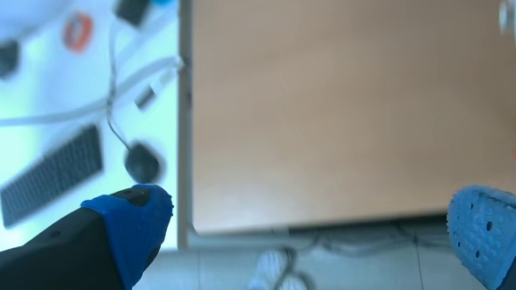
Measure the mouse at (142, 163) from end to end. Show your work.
True size ≈ 5.8 cm
Endpoints: (130, 176), (154, 152)
Size in pixels = √((154 - 130)² + (176 - 152)²) = 34 px
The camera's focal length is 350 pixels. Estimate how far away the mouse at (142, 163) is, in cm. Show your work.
Distance from the camera = focal length · true size / size in pixels = 350 · 5.8 / 34 = 59.7 cm
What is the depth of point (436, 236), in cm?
80.9
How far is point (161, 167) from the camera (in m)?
0.63
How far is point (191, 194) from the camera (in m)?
0.60
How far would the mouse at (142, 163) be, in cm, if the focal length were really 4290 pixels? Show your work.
Distance from the camera = focal length · true size / size in pixels = 4290 · 5.8 / 34 = 731.8 cm
